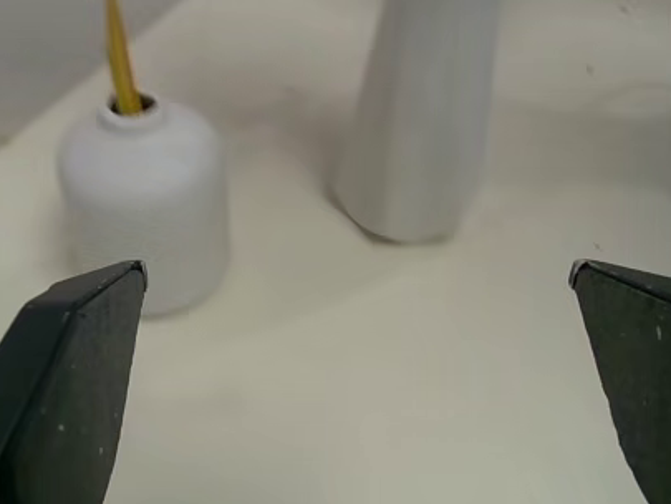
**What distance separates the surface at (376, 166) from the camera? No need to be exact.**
The depth is 31 centimetres.

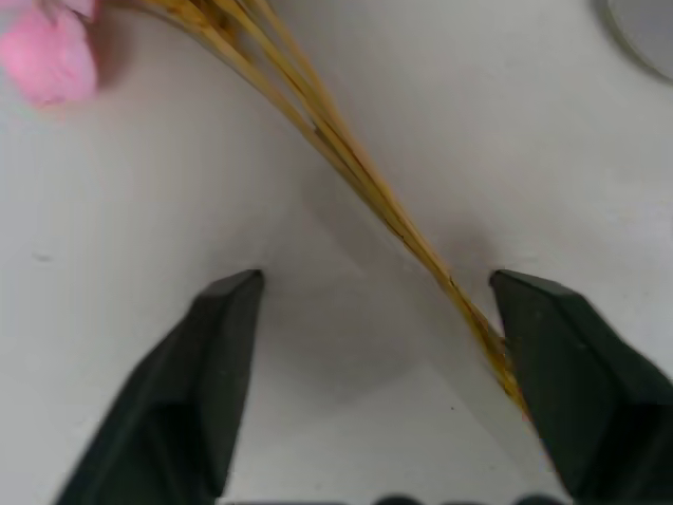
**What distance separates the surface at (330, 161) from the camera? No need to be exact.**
The depth is 10 centimetres.

